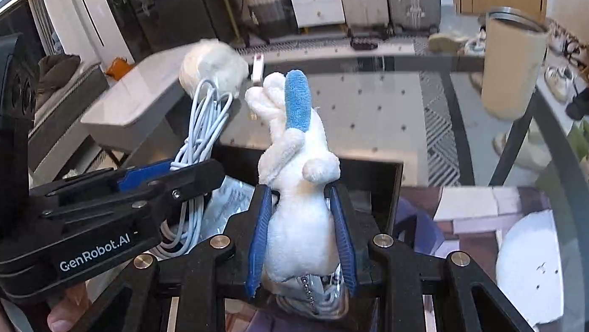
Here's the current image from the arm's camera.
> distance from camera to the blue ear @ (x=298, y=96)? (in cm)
12.5 cm.
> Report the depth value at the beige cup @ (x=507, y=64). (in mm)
210 mm.
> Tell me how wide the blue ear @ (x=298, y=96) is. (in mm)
12 mm.
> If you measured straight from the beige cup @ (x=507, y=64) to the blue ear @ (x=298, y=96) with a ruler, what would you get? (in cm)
24.8 cm.
